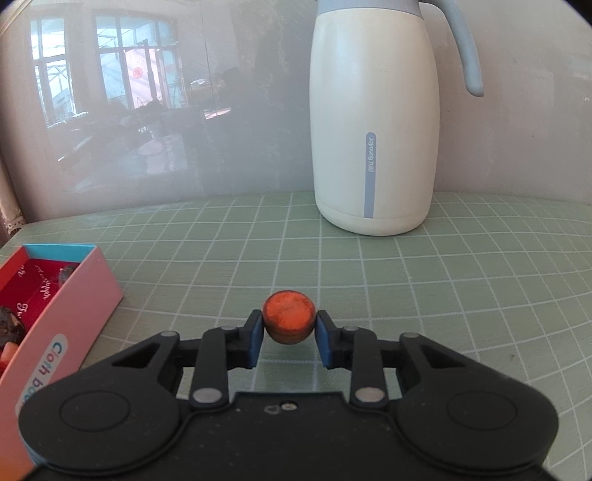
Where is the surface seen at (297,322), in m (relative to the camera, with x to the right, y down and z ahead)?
(0.003, 0.031, 0.118)

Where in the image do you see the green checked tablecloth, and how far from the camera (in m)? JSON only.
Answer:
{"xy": [407, 289], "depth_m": 0.197}

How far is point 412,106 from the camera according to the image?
18.3cm

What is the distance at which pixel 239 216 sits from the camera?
0.312 metres

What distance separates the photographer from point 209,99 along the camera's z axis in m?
0.312

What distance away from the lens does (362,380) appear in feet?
0.206

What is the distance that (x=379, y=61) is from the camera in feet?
0.548

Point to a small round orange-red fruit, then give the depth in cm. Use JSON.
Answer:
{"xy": [289, 316], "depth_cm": 11.9}

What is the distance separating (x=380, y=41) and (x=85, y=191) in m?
0.533

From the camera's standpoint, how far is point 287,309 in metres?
0.120

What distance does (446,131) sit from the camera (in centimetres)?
29.1

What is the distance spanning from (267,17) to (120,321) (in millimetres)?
362

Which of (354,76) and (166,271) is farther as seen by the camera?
(166,271)

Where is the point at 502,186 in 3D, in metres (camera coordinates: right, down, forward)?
(0.318, -0.097, 0.313)

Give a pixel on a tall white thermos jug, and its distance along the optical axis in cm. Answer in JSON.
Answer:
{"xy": [374, 122], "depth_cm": 19.3}

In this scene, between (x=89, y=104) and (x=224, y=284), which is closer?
(x=224, y=284)

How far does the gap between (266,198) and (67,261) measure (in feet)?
0.806

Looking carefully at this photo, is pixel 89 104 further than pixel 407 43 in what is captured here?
Yes

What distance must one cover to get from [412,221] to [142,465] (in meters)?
0.264

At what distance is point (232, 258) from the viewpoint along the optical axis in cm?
25.1
